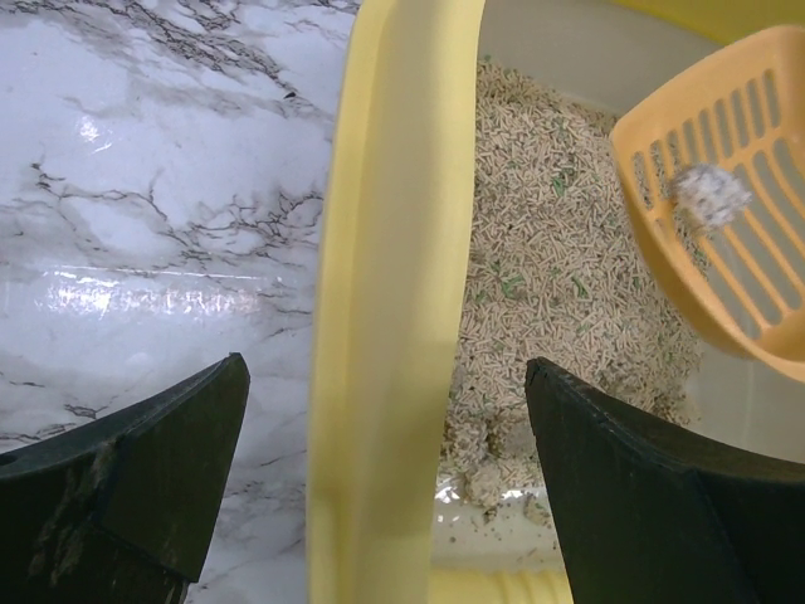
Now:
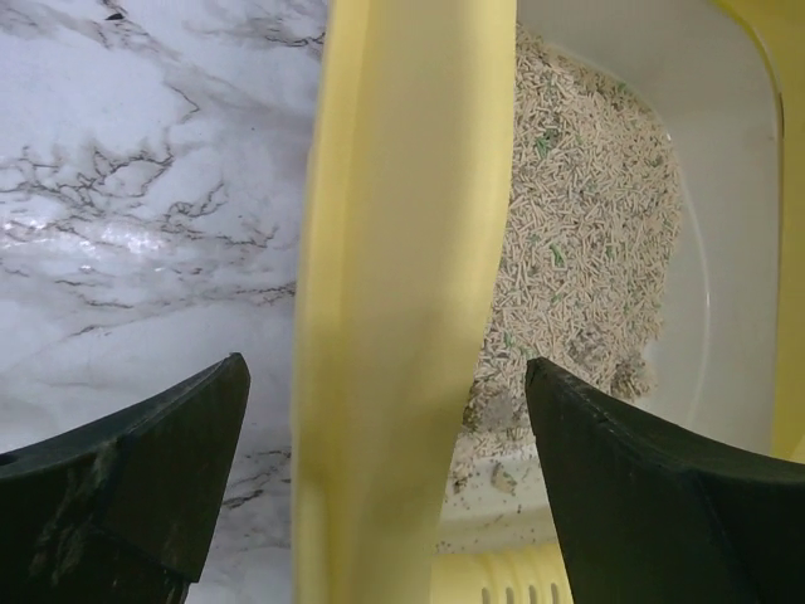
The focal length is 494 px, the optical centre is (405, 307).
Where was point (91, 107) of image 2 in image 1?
[276, 162]
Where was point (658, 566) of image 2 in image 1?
on the gripper
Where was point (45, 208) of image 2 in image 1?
[248, 239]
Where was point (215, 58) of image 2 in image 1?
hidden
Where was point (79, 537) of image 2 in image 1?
on the gripper
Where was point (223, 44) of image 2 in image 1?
hidden
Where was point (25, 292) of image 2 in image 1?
[236, 303]
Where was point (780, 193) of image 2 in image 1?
out of view
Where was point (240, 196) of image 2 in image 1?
hidden
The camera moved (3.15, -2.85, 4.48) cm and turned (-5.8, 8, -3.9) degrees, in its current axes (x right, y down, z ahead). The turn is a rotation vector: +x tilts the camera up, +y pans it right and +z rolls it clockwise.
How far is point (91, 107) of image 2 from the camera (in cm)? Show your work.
Match in image 1: (276, 162)
Lens distortion: small
With the camera's turn undone = (276, 162) rotated by (5.8, -8, 3.9) degrees = (206, 85)
Shift in x = 206 - 91 = 115 px
Pixels from centre = 206 - 405 = -199 px
Depth = (focal length * move right - pixels from centre * move ahead) / shift = (494 * 3.15 - (-199) * 4.48) / 115 = (1556.1 - (-891.52)) / 115 = 2447.62 / 115 = 21.3 cm
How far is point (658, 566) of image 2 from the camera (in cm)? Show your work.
Match in image 1: it moves with the camera, so can't triangulate
Estimated depth ≈ 7.3 cm
